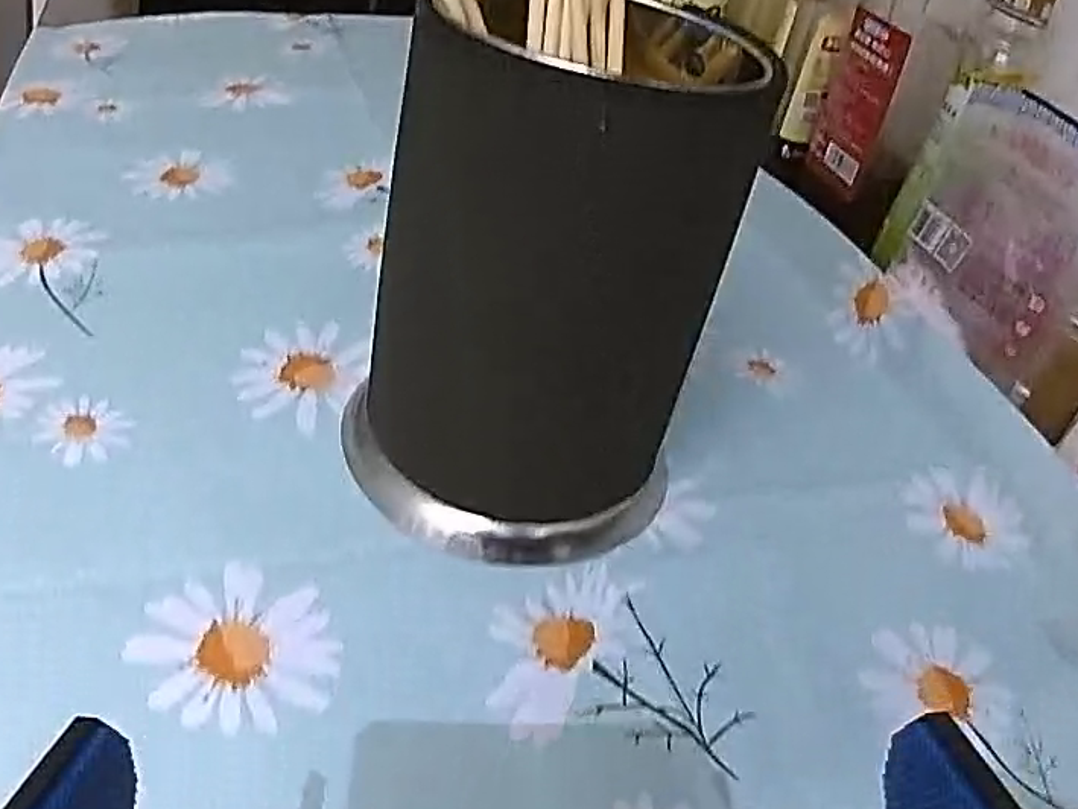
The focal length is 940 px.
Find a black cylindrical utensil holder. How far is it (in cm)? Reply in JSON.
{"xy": [566, 206], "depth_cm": 23.0}
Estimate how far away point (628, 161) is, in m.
0.221
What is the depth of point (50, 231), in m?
0.404
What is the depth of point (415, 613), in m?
0.284
